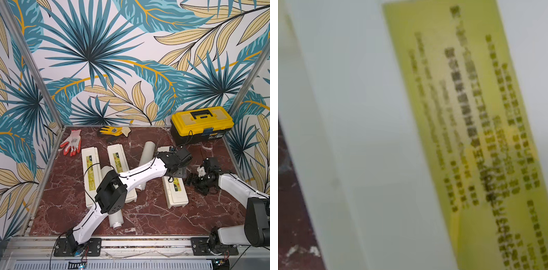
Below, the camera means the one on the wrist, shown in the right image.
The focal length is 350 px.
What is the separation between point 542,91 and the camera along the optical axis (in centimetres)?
9.4

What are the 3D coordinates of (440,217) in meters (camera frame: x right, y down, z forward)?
(0.007, 0.020, 0.093)

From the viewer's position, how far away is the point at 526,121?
0.306 feet

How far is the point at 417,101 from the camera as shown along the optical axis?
3.85 inches

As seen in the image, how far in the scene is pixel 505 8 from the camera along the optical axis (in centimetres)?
9.8

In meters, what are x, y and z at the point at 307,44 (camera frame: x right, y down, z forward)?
(-0.024, -0.020, 0.105)

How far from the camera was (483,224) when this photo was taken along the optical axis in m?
0.091

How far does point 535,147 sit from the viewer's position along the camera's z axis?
9.2 cm

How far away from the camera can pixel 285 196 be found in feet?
0.636

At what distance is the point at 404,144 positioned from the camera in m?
0.097

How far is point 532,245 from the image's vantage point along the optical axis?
0.088m

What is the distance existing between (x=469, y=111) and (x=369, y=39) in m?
0.030

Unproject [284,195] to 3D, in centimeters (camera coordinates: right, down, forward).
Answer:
(-5.7, 2.9, 19.4)

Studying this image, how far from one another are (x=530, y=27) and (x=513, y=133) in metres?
0.028
